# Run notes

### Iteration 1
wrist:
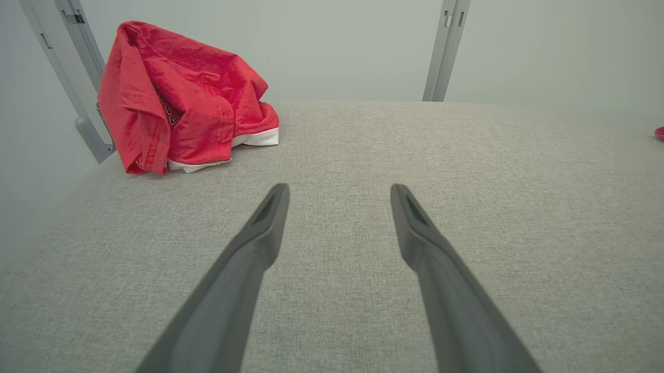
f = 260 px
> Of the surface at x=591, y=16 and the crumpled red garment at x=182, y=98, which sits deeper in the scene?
surface at x=591, y=16
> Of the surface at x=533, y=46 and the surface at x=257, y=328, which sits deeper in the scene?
surface at x=533, y=46
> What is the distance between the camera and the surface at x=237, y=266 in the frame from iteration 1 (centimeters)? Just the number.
7.2
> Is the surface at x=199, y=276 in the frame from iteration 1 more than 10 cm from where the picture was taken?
Yes.

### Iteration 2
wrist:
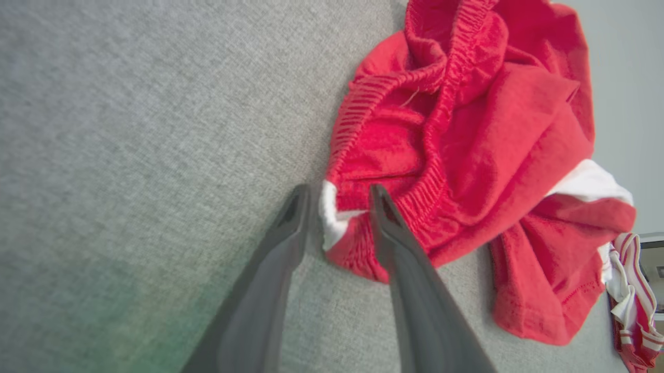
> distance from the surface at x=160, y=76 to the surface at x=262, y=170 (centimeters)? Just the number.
4.3
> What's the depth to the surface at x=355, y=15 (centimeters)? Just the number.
13.6
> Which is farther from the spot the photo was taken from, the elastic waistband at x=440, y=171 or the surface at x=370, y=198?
elastic waistband at x=440, y=171
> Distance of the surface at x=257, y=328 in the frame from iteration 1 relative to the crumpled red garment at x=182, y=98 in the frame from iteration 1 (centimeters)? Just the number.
22.1
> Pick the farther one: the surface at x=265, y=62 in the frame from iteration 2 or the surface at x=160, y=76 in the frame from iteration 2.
surface at x=265, y=62 in the frame from iteration 2

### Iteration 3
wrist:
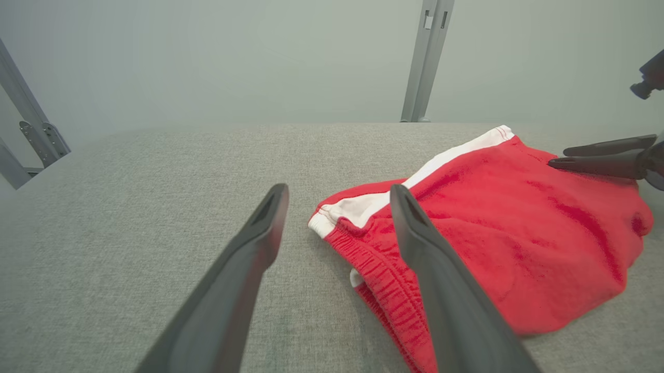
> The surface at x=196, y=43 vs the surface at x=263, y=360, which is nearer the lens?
surface at x=263, y=360
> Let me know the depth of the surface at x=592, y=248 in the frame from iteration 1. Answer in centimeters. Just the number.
20.0
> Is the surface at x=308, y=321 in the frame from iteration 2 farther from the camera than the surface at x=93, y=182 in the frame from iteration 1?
No.

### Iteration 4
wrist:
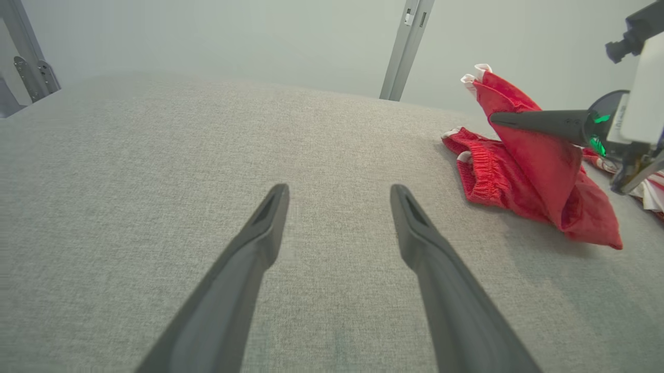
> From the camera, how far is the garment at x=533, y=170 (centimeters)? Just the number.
24.0

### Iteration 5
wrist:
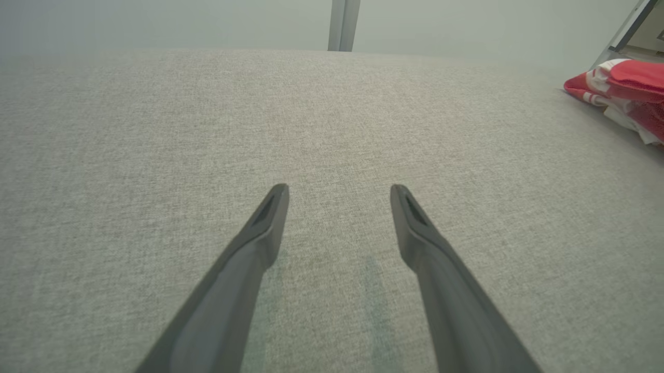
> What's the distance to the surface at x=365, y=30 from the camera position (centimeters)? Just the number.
63.9
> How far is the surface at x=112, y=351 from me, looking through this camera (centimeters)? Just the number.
9.0
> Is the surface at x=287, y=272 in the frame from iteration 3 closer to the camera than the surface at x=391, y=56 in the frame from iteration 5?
Yes.
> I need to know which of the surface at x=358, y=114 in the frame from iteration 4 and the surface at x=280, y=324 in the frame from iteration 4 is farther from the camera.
surface at x=358, y=114 in the frame from iteration 4
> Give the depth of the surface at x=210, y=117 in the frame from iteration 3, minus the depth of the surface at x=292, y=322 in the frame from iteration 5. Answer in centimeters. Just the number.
51.5
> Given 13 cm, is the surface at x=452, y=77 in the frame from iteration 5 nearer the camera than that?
No.
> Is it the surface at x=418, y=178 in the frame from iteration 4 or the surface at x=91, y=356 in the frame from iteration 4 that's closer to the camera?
surface at x=91, y=356 in the frame from iteration 4
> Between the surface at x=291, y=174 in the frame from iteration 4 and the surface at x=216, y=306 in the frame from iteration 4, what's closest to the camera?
surface at x=216, y=306 in the frame from iteration 4
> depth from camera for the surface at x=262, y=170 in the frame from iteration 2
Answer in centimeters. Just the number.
9.0
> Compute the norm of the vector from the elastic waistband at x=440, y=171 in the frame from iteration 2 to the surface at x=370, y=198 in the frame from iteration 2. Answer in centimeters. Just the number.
4.9
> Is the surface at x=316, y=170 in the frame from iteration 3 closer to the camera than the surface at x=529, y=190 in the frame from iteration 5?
No.
